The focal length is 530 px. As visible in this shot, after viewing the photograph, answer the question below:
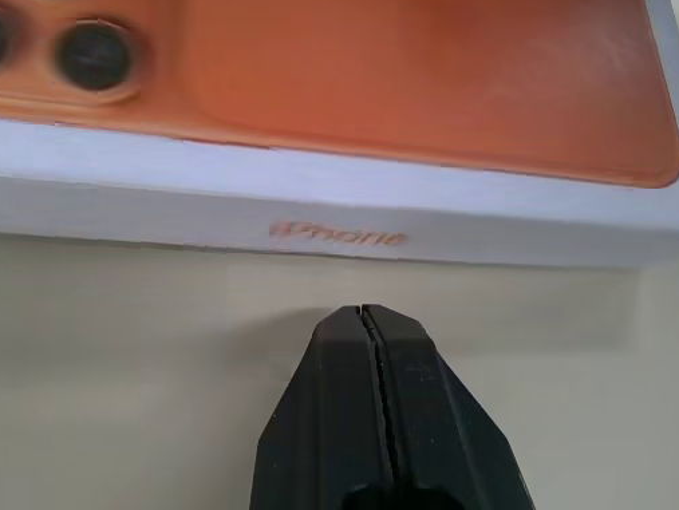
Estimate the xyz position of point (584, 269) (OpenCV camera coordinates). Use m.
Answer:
(0.058, 0.004, 0.128)

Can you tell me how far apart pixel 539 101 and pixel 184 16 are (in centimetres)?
6.5

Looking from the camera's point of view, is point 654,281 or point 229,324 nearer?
point 229,324

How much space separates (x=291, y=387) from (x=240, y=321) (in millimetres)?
28

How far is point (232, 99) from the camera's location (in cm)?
7.8

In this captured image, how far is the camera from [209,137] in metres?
0.076

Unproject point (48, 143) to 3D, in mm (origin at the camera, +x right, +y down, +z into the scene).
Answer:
(-39, -15, 70)

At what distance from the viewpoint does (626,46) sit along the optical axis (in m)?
0.110

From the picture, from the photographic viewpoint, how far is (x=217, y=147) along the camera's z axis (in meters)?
0.076

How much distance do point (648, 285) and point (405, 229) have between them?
0.078 meters

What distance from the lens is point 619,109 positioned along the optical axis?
10.6cm

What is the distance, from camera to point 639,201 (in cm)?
10.4

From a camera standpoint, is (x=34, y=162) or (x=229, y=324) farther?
(x=229, y=324)

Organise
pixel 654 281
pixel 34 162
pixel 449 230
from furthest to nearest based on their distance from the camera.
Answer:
pixel 654 281, pixel 449 230, pixel 34 162

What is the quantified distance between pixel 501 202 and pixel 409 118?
0.071 feet

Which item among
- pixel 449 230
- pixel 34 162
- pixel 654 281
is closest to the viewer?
pixel 34 162

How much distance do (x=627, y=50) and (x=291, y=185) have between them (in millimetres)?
79

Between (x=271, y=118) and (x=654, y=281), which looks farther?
(x=654, y=281)

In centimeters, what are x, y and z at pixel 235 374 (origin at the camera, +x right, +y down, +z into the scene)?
(-1.9, 2.2, 9.3)

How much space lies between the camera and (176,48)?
3.08 inches

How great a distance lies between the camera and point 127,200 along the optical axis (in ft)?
0.248

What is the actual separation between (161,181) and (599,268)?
0.103 m

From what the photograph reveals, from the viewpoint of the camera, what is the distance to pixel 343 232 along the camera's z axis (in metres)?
0.094
